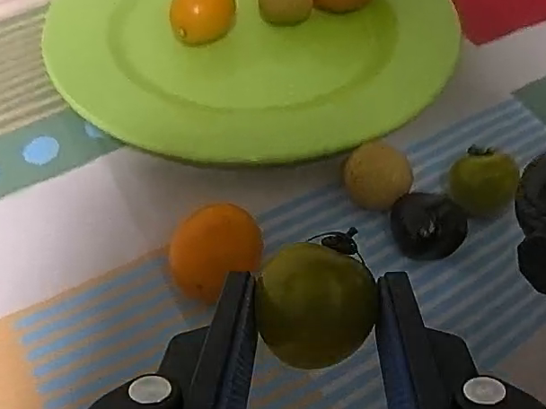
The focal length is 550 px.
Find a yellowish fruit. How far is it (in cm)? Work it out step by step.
Location: (374, 172)
Opposite edges: (351, 198), (402, 152)
Span in pixels = sqrt((402 - 351)**2 + (198 - 152)**2) = 69 px
True span ~ 2.6 cm
Depth = focal length * true span / span in pixels = 550 * 2.6 / 69 = 20.7 cm
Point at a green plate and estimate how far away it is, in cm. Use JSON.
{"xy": [320, 87], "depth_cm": 25.9}
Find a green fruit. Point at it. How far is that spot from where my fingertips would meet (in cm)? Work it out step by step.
Where the fingertips would meet: pixel (314, 291), depth ~ 13.1 cm
Green fruit: pixel (314, 293), depth ~ 11.3 cm
Ahead = object depth - fingertip depth = 11.3 - 13.1 = -1.8 cm
Right of the fingertips ~ 0.0 cm
Down from the fingertips ~ -0.4 cm
Straight-line distance = sqrt(ahead**2 + right**2 + down**2) = sqrt((-1.8)**2 + 0.0**2 + (-0.4)**2) = 1.8 cm
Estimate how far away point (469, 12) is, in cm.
32.4
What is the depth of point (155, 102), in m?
0.232
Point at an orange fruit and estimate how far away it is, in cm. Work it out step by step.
Location: (220, 241)
Opposite edges: (174, 279), (254, 220)
Span in pixels = sqrt((254 - 174)**2 + (279 - 220)**2) = 99 px
True span ~ 3.3 cm
Depth = focal length * true span / span in pixels = 550 * 3.3 / 99 = 18.3 cm
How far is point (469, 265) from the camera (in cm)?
20.4
